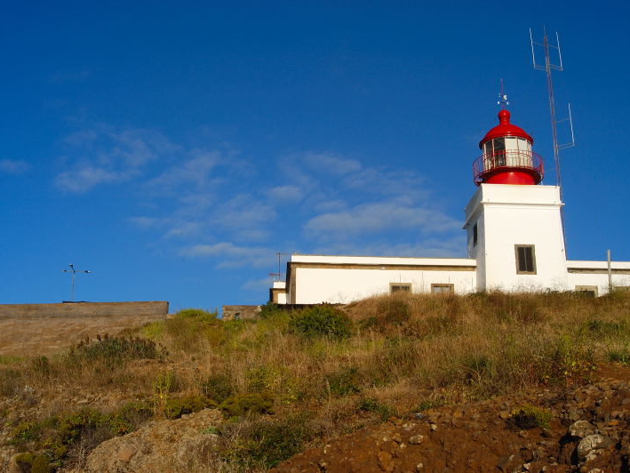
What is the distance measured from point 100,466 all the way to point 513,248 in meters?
18.8

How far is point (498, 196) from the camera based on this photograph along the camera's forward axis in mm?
23776

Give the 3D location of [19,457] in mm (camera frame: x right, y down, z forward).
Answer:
(-4294, 3215, 8607)

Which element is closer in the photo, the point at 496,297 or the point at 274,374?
the point at 274,374

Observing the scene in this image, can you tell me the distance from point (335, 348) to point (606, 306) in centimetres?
962

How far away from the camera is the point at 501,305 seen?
62.3ft

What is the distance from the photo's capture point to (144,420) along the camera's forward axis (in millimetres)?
9645

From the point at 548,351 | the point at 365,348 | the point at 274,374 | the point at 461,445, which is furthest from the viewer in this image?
the point at 365,348

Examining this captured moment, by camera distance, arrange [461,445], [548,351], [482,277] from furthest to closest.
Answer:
[482,277]
[548,351]
[461,445]

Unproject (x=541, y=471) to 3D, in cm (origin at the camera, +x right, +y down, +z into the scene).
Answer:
(204, 212, 537)

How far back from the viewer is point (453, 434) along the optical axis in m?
6.41

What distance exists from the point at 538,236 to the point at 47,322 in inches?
741

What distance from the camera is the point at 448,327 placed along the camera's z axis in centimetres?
1517

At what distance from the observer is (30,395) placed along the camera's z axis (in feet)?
37.2

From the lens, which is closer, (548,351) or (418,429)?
(418,429)

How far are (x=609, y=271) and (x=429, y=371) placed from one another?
1821 centimetres

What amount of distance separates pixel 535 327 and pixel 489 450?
7108mm

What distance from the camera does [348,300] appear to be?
24139 mm

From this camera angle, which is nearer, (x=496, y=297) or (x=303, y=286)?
(x=496, y=297)

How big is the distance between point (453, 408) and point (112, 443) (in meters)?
4.88

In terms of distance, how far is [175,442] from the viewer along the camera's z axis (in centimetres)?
832

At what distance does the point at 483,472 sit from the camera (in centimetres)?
571

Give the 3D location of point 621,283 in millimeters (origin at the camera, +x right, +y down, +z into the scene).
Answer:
(13220, 2014, 25755)
